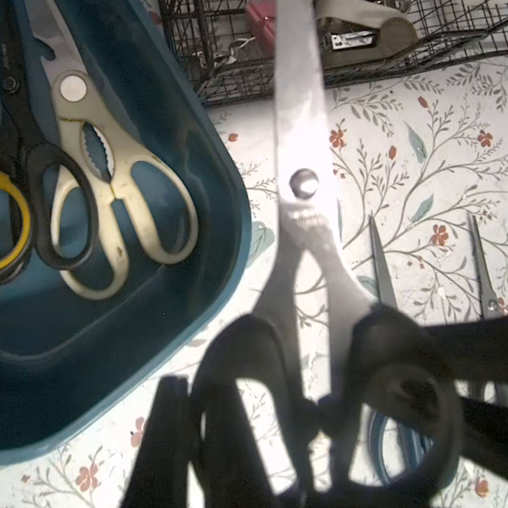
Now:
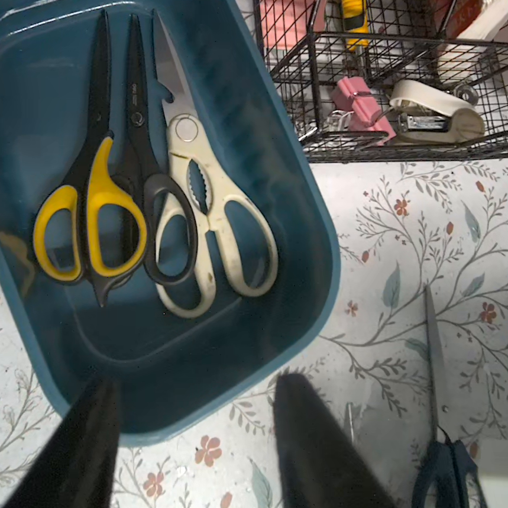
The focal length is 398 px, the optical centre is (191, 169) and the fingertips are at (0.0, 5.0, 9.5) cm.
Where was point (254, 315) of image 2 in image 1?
[180, 280]
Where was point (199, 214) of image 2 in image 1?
[98, 183]
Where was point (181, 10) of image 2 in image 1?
out of view
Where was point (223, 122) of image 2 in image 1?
[119, 73]
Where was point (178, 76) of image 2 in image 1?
[58, 27]
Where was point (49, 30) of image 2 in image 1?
out of view
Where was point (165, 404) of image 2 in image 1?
[88, 392]
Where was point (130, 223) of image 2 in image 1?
[13, 206]
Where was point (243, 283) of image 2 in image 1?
[160, 250]
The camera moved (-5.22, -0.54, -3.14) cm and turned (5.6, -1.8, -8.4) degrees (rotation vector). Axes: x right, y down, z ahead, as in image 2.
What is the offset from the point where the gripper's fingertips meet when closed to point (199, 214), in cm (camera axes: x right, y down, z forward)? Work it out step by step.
Same point in image 1: (98, 183)
Lens distortion: small
Without the rotation = (98, 183) rotated by (-5.6, 1.8, 8.4) degrees = (107, 209)
Parallax in x = 107 - 199 = -92 px
Pixels from centre = 107 - 191 = -84 px
Depth = (focal length * move right - pixels from centre * move ahead) / parallax = (398 * (-5.22) - (-84) * (-3.14)) / (-92) = (-2077.56 - 263.76) / (-92) = -2341.32 / (-92) = 25.4 cm
Right of the camera ≈ 0.5 cm
Down from the camera ≈ 2.7 cm
From the fingertips = (right, down, depth) - fingertips = (0.5, 2.7, 25.4) - (0.0, 5.0, 9.5) = (0.5, -2.3, 15.9) cm
Would the fingertips close on that exact spot? no
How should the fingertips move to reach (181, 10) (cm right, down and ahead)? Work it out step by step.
Same point in image 1: out of view, so can't triangulate
Depth ≈ 26.9 cm
Right of the camera ≈ -0.6 cm
Down from the camera ≈ -10.0 cm
From the fingertips = (right, down, depth) - fingertips = (-0.6, -10.0, 26.9) - (0.0, 5.0, 9.5) = (-0.6, -15.0, 17.4) cm
Would the fingertips close on that exact spot? no
